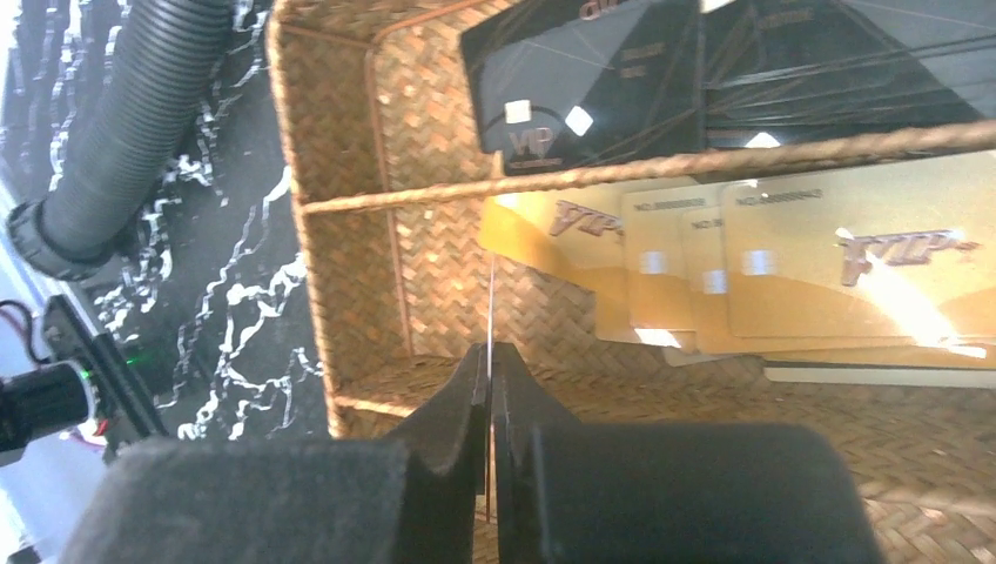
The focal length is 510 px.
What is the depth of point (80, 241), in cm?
37.9
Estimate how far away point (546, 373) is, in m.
0.231
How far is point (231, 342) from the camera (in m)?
0.370
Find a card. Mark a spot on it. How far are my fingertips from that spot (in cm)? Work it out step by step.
Where the fingertips would meet: pixel (492, 352), depth ≈ 14.9 cm
Card: pixel (862, 243), depth ≈ 15.9 cm
Ahead = object depth - fingertip depth = 15.9 - 14.9 = 1.0 cm
Right of the fingertips ≈ 11.7 cm
Down from the fingertips ≈ -3.3 cm
Distance = √(ahead² + right² + down²) = √(1.0² + 11.7² + (-3.3)²) = 12.2 cm
